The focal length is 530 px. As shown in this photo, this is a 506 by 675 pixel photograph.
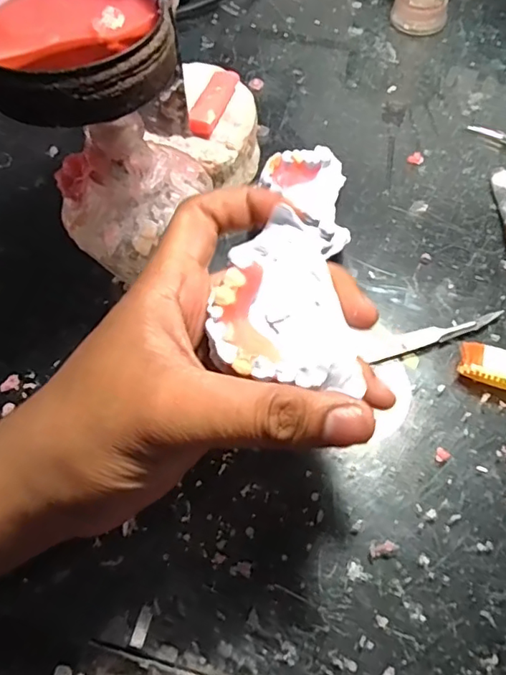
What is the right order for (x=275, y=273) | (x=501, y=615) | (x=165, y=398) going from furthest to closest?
(x=501, y=615) > (x=275, y=273) > (x=165, y=398)

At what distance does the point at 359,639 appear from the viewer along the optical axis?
0.223m

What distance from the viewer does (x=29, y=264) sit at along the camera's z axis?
31.0cm

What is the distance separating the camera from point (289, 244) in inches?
7.79

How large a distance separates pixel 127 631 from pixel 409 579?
0.392ft

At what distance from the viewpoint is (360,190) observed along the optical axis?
0.328 metres

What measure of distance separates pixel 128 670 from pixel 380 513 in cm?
12.1

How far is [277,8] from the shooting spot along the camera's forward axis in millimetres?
420

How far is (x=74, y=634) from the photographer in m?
0.232

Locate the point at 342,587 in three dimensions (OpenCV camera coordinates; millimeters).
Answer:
(39, 106, 231)

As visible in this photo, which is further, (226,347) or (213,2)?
(213,2)

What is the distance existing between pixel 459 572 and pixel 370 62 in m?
0.345

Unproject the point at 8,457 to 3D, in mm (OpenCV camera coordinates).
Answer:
(-78, 38, 181)

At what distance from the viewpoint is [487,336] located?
282 mm

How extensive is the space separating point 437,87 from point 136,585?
36.7 cm

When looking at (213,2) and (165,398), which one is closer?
(165,398)

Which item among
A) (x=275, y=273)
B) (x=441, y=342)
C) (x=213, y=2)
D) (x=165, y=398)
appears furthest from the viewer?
(x=213, y=2)

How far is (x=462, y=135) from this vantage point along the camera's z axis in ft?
1.139

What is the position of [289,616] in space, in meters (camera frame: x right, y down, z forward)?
(0.016, 0.115, 0.228)

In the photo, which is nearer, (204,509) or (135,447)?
(135,447)

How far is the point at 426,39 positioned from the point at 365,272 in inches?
8.97

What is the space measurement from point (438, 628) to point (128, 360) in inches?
6.66

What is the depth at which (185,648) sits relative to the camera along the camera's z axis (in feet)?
0.743
